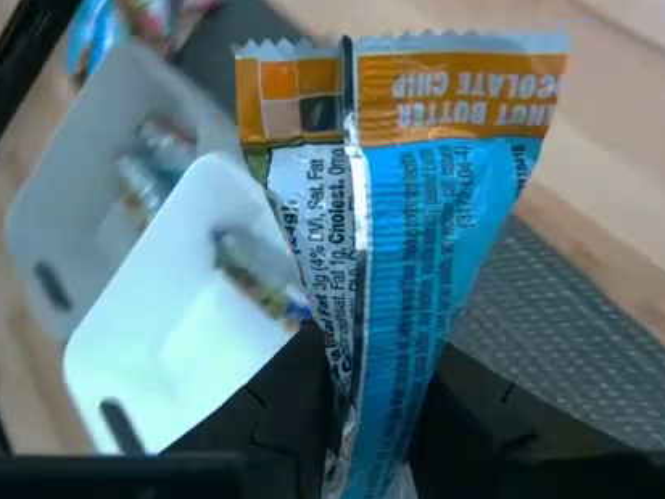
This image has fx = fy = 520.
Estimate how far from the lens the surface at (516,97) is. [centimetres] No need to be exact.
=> Looks like 7 centimetres.
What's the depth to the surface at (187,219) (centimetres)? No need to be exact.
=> The camera is 34 centimetres from the surface at (187,219).
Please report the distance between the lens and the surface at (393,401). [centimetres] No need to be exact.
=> 8 centimetres, roughly.
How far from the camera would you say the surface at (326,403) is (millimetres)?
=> Looks like 82 millimetres.
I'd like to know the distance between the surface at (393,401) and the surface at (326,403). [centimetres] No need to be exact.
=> ~1 centimetre
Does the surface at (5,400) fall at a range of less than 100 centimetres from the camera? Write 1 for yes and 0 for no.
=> 1
